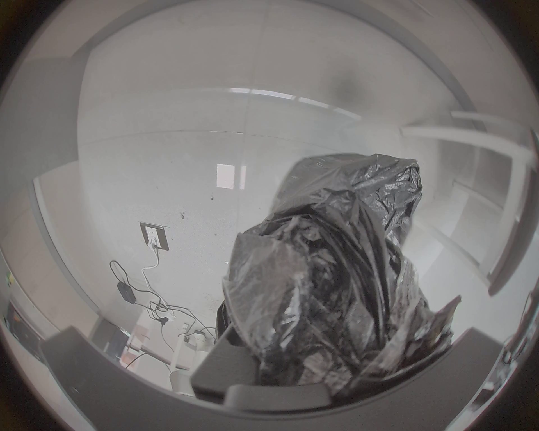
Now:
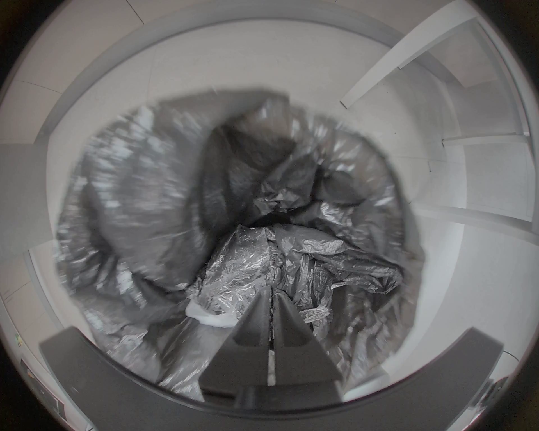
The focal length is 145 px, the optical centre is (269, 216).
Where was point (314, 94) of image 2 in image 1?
[386, 119]
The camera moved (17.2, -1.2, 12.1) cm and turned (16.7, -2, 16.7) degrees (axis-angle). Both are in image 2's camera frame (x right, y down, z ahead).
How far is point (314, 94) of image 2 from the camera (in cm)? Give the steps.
Match in image 1: (386, 119)
Lens distortion: too large to triangulate
Estimated depth ≈ 24.5 cm
